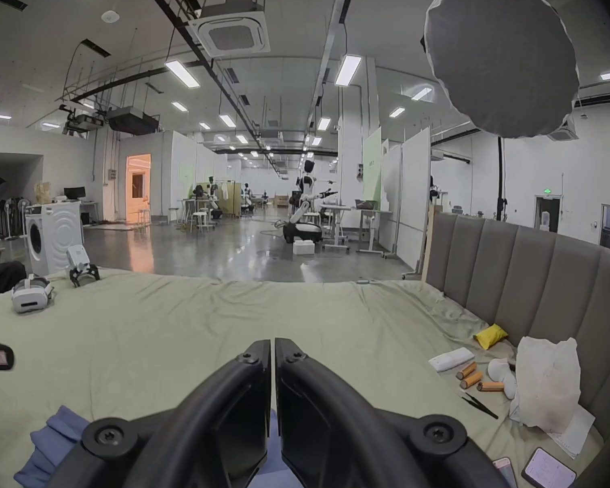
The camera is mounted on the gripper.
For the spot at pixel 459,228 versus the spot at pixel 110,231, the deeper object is the spot at pixel 110,231.
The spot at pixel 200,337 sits 0.54 m from the camera.
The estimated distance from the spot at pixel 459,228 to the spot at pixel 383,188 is 3.27 m.
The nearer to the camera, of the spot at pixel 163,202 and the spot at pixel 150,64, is the spot at pixel 150,64.
